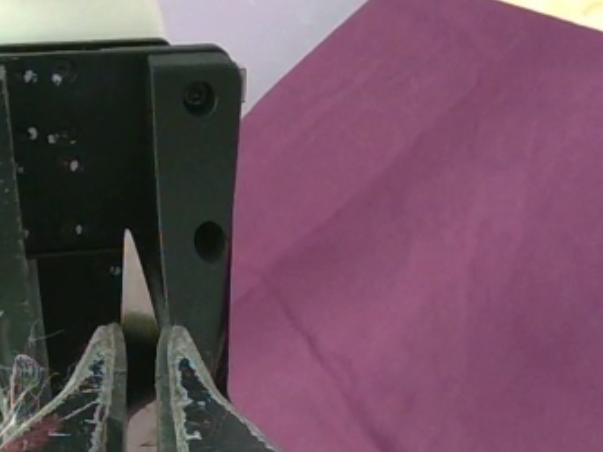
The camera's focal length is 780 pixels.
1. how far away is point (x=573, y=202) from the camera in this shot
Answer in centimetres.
Around 51.2 cm
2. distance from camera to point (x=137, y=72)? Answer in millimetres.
Around 179 mm
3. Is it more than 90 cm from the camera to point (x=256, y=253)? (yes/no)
No
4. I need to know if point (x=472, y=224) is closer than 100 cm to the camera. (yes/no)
Yes
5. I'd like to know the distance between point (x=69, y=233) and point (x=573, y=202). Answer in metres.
Around 0.394 m
